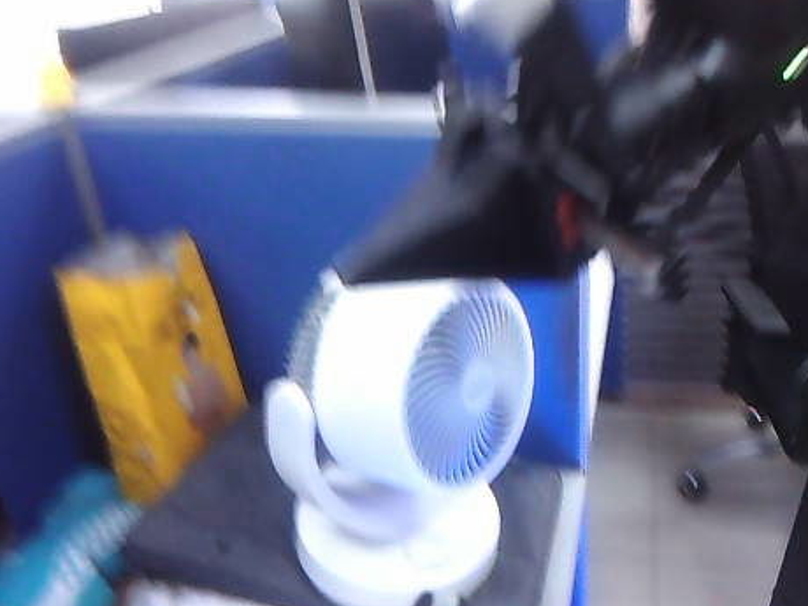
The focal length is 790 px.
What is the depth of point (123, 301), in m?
0.841
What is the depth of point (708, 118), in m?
0.318
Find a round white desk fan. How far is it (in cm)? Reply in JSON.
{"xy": [397, 410], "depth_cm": 63.7}
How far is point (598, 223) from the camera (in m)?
0.288
